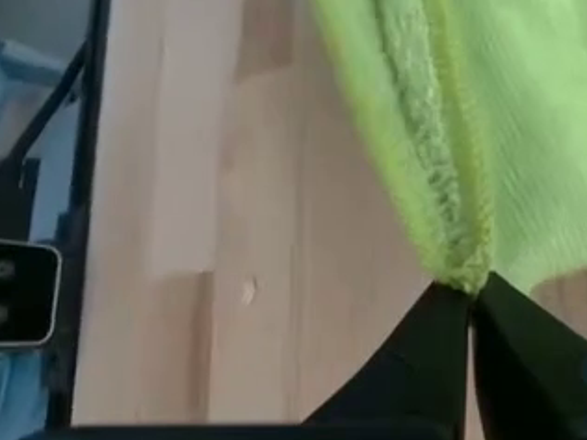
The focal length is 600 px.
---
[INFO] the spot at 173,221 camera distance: 25.4cm.
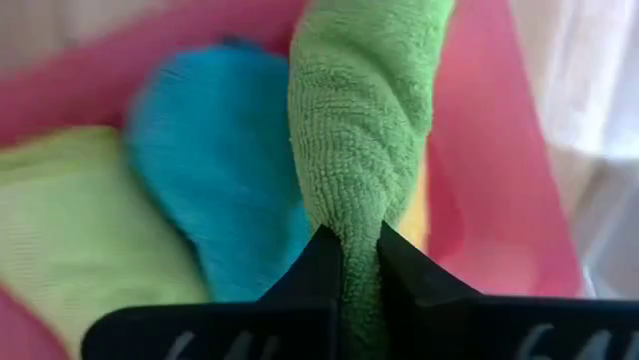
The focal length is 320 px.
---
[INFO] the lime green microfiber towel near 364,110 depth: 10.6cm.
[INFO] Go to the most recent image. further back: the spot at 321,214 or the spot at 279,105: The spot at 279,105.
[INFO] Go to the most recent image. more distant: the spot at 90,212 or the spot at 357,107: The spot at 90,212.
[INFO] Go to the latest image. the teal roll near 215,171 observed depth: 13.5cm.
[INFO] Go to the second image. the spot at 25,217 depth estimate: 13.0cm.
